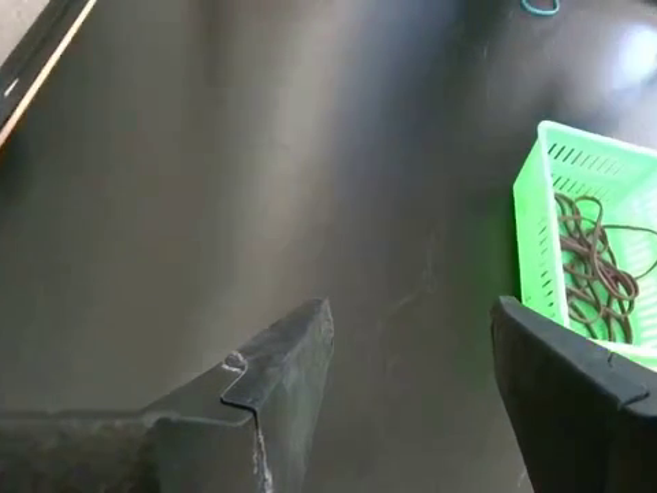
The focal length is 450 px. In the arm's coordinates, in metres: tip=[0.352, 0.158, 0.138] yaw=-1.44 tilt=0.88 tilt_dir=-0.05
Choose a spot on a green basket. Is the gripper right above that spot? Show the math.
Green basket: at (617, 247)
Where the gripper would land: (338, 411)
Error right in the picture ≈ 0.199 m
Error up in the picture ≈ 0.121 m
Picture right, in the arm's axes = (cos(yaw), sin(yaw)) = (cos(-1.44), sin(-1.44)) = (0.130, -0.991)
Picture up, in the arm's axes = (-sin(yaw), cos(yaw)) = (0.991, 0.130)
Move = error right · picture right + error up · picture up = 0.199 · (0.130, -0.991) + 0.121 · (0.991, 0.130) = (0.146, -0.181) m
Target = tip + move = (0.352, 0.158) + (0.146, -0.181) = (0.498, -0.023) m
Distance to move = √(0.146² + (-0.181)²) = 0.233 m
Lined up (within 0.02 m)? 0.233 ≥ 0.02, so no
